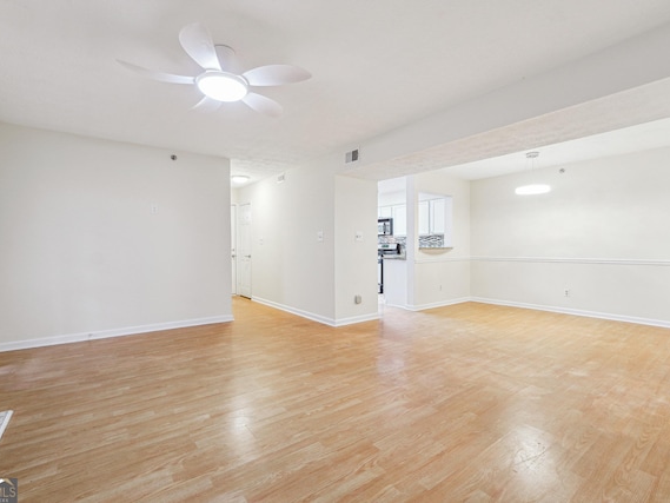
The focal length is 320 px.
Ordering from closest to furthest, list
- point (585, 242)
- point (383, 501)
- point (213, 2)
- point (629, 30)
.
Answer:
point (383, 501), point (213, 2), point (629, 30), point (585, 242)

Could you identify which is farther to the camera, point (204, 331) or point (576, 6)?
point (204, 331)

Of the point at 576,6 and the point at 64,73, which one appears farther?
the point at 64,73

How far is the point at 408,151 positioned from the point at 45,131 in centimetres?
418

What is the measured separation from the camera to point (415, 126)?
3504 millimetres

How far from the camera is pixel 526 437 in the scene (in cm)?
198

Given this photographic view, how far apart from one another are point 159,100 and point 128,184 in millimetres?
1707

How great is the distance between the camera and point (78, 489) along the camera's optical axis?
1.46 meters

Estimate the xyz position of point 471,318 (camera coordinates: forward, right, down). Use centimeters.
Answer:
(522, 216, 107)

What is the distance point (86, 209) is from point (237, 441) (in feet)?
11.7

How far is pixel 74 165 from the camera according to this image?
3727mm

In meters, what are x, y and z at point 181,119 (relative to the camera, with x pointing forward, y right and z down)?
(3.33, -1.64, -1.41)

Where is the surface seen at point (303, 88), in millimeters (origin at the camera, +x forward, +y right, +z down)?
(2727, -278, -1390)

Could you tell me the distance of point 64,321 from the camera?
367cm

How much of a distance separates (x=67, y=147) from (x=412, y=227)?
5136 mm

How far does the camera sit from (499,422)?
215 centimetres

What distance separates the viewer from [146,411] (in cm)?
218

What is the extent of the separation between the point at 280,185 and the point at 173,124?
247cm

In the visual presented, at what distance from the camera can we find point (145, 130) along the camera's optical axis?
11.8 ft

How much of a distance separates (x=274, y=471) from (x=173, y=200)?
388 cm

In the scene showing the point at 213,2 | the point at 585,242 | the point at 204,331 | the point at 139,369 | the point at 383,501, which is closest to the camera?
the point at 383,501

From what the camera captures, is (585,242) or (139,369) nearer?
(139,369)

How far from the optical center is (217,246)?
479 cm
